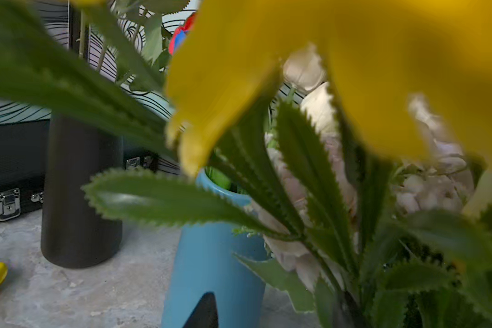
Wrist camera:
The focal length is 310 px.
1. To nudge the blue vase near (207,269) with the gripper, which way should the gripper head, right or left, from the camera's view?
left
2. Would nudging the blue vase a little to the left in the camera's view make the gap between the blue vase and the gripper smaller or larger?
larger
